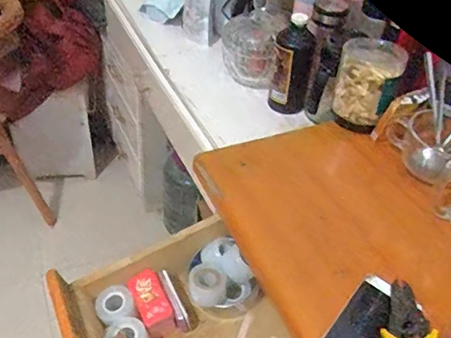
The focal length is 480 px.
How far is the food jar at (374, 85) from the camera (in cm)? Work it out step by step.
Opposite edges: (380, 39), (355, 132)
Real span ≈ 15.4 cm
Apparent span = √((380 - 355)² + (132 - 39)²) = 96 px
Depth = focal length × real span / apparent span = 480 × 15.4 / 96 = 77.0 cm
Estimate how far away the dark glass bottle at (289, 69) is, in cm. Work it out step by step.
Opposite edges: (299, 12), (286, 114)
Real span ≈ 18.4 cm
Apparent span = √((299 - 286)² + (114 - 12)²) = 103 px
Depth = focal length × real span / apparent span = 480 × 18.4 / 103 = 85.7 cm
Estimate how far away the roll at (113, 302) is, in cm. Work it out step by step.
Opposite edges: (95, 312), (133, 298)
Real span ≈ 5.8 cm
Apparent span = √((133 - 95)² + (312 - 298)²) = 40 px
Depth = focal length × real span / apparent span = 480 × 5.8 / 40 = 69.6 cm
